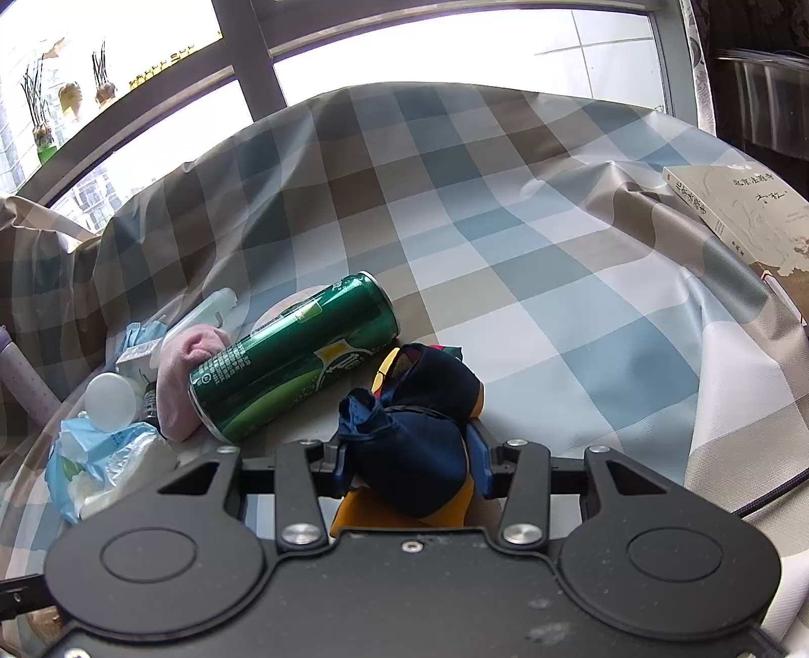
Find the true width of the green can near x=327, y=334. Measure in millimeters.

52 millimeters

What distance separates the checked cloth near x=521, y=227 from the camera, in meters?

0.348 meters

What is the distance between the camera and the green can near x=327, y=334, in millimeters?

225 millimeters

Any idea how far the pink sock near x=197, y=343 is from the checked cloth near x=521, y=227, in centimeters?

30.0 centimeters

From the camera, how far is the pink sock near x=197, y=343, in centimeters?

23.0 centimeters

